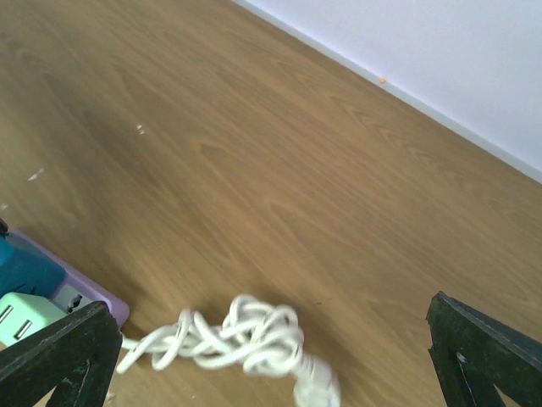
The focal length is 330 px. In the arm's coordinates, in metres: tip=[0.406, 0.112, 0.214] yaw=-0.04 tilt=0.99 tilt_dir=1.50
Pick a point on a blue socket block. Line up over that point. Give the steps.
Blue socket block: pixel (27, 271)
Where the gripper would land: (265, 369)
Gap right in the picture ≈ -0.166 m
Gap up in the picture ≈ 0.058 m
Picture right, in the arm's axes = (cos(yaw), sin(yaw)) = (cos(-0.04), sin(-0.04)) = (0.999, -0.040)
Picture up, in the arm's axes = (-sin(yaw), cos(yaw)) = (0.040, 0.999)
Move = gap right × picture right + gap up × picture up = -0.166 × (0.999, -0.040) + 0.058 × (0.040, 0.999) = (-0.164, 0.065) m
New position = tip + move = (0.406, 0.112) + (-0.164, 0.065) = (0.242, 0.177) m
Length of the move = √((-0.164)² + 0.065²) = 0.176 m
Lined up before the move (within 0.02 m)? 0.176 ≥ 0.02, so no
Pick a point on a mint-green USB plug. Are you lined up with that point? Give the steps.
Mint-green USB plug: pixel (25, 313)
Where the gripper would land: (265, 369)
Gap right in the picture ≈ -0.157 m
Gap up in the picture ≈ 0.030 m
Picture right, in the arm's axes = (cos(yaw), sin(yaw)) = (cos(-0.04), sin(-0.04)) = (0.999, -0.040)
Picture up, in the arm's axes = (-sin(yaw), cos(yaw)) = (0.040, 0.999)
Move = gap right × picture right + gap up × picture up = -0.157 × (0.999, -0.040) + 0.030 × (0.040, 0.999) = (-0.156, 0.036) m
New position = tip + move = (0.406, 0.112) + (-0.156, 0.036) = (0.250, 0.148) m
Length of the move = √((-0.156)² + 0.036²) = 0.160 m
Lined up (within 0.02 m)? 0.160 ≥ 0.02, so no
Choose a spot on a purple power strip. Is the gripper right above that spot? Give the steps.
Purple power strip: pixel (78, 290)
Where the gripper would land: (265, 369)
Gap right in the picture ≈ -0.148 m
Gap up in the picture ≈ 0.056 m
Picture right, in the arm's axes = (cos(yaw), sin(yaw)) = (cos(-0.04), sin(-0.04)) = (0.999, -0.040)
Picture up, in the arm's axes = (-sin(yaw), cos(yaw)) = (0.040, 0.999)
Move = gap right × picture right + gap up × picture up = -0.148 × (0.999, -0.040) + 0.056 × (0.040, 0.999) = (-0.146, 0.062) m
New position = tip + move = (0.406, 0.112) + (-0.146, 0.062) = (0.260, 0.174) m
Length of the move = √((-0.146)² + 0.062²) = 0.159 m
Lined up (within 0.02 m)? 0.159 ≥ 0.02, so no
